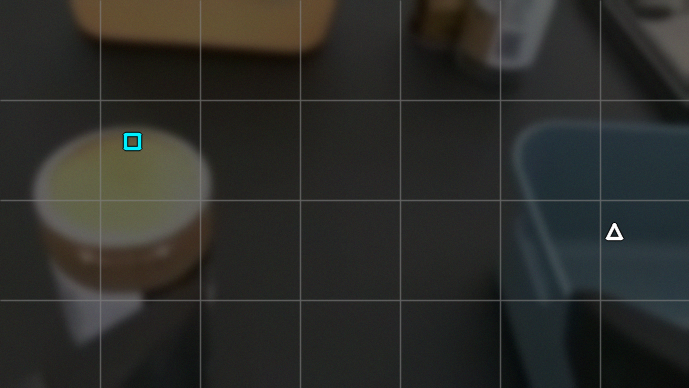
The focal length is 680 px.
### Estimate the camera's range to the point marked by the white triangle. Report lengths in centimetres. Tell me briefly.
38.7 centimetres, roughly.

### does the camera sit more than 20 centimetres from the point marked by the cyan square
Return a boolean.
true

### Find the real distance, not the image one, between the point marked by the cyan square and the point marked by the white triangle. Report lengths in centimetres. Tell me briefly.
I get 27.4 centimetres.

